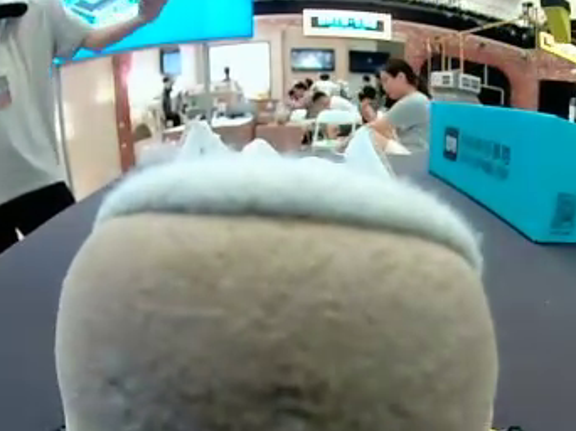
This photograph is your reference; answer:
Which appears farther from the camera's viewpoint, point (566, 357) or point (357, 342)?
point (566, 357)

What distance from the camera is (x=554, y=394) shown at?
0.129 meters

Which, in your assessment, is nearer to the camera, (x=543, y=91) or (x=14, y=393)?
(x=14, y=393)

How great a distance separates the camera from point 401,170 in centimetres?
65.9

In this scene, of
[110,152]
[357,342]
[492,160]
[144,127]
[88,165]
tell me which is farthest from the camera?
[144,127]

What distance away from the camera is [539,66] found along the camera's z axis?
15.652 feet

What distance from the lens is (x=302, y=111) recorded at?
4175 mm

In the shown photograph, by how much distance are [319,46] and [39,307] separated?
674.2cm

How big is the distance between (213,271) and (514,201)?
1.383 ft

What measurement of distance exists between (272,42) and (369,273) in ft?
22.323

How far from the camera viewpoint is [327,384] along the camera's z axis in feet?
0.130

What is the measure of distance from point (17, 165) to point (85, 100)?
3647mm

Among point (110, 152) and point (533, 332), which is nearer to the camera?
point (533, 332)

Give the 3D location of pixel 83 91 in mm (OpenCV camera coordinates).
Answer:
(-2410, -1601, 3591)

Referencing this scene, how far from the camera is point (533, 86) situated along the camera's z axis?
16.333ft

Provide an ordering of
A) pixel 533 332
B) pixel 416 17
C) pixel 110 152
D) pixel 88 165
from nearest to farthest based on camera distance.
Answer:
pixel 533 332 → pixel 88 165 → pixel 110 152 → pixel 416 17

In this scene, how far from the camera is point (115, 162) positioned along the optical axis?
426.0 centimetres

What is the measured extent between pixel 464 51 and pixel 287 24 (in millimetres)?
3309

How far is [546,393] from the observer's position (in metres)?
0.131

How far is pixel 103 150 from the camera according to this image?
13.238 ft

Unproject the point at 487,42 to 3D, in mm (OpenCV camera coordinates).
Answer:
(3726, -3525, 5490)

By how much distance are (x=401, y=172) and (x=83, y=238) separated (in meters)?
0.541

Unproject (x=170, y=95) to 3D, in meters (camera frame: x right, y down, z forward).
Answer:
(-1.517, -1.642, 4.348)
